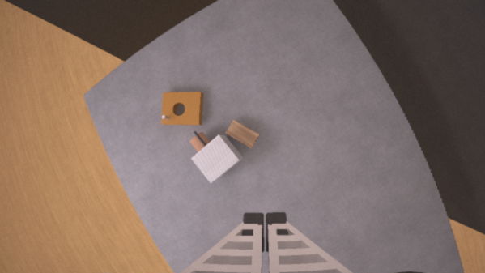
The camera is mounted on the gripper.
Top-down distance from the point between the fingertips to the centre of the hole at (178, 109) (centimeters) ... 20.2cm
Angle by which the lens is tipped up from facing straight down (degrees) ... 7°
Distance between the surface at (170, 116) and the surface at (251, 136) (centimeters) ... 16.0cm
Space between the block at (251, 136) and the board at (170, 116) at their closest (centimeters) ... 5.2cm
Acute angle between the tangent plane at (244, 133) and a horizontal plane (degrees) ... 0°
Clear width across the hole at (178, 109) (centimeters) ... 2.5cm
